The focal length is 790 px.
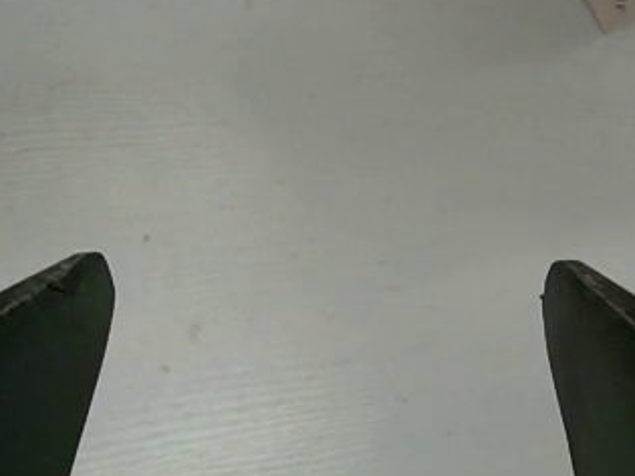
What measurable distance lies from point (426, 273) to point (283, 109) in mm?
110

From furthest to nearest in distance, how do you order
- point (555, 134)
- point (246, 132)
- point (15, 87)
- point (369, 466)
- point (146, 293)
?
point (555, 134), point (369, 466), point (246, 132), point (146, 293), point (15, 87)

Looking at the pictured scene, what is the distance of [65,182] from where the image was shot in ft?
1.065

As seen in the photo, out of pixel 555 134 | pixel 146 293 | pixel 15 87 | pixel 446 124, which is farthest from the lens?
pixel 555 134

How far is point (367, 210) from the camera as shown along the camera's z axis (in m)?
0.387

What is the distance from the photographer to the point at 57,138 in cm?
32.4

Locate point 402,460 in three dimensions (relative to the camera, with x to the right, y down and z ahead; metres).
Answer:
(0.042, 0.108, 0.392)

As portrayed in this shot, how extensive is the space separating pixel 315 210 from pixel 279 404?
0.295ft

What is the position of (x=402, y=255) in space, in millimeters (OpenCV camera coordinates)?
(42, 8, 396)

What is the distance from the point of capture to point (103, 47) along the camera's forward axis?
1.091 feet

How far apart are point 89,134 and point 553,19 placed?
10.68 inches

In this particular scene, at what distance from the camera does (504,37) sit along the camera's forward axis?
0.429m

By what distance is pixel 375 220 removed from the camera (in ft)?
1.278

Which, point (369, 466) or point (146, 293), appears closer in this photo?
point (146, 293)

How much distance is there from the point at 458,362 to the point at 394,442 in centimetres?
5.3

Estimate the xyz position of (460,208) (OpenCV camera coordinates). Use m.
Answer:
(0.075, -0.016, 0.412)

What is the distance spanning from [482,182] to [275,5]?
0.144 meters

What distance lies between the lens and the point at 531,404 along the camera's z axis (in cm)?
42.9

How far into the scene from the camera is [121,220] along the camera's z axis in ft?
1.098

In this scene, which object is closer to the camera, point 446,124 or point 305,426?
point 305,426

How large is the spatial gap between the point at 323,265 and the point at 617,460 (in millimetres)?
271

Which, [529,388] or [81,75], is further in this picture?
[529,388]

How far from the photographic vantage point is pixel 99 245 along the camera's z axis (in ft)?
1.085
